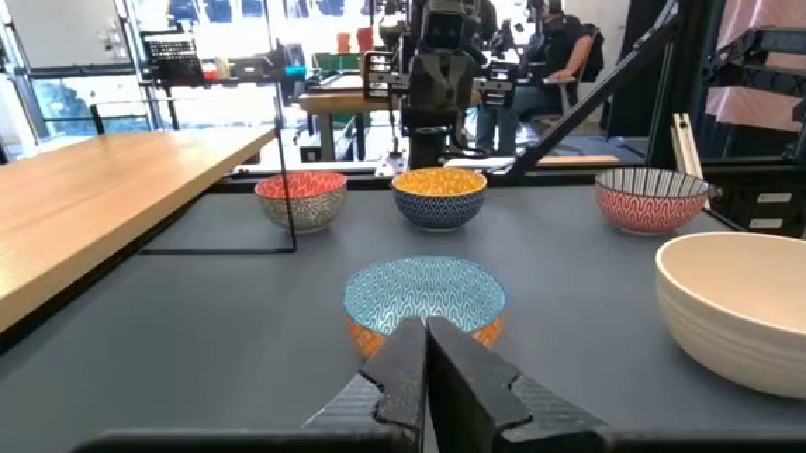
### Estimate how far from the lens the light blue patterned bowl near (422,287) is. Answer in inches.
15.2

